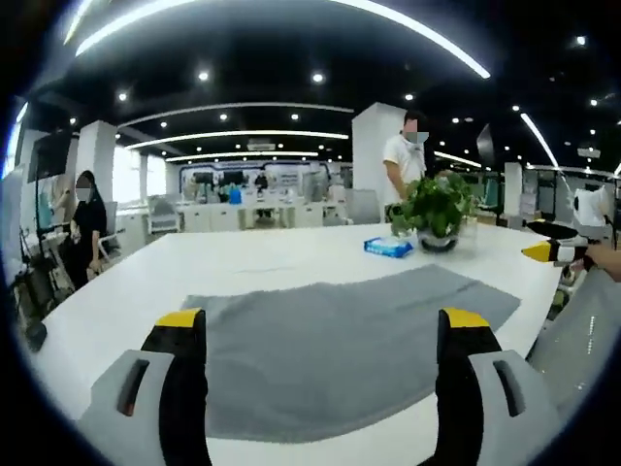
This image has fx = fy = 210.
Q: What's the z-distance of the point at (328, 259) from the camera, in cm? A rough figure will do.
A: 68
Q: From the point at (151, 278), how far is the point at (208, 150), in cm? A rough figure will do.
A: 662
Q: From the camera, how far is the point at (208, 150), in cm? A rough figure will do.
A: 569
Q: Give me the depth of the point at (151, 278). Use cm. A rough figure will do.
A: 43
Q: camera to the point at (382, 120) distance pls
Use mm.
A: 3576
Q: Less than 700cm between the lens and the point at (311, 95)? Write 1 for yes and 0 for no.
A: 1
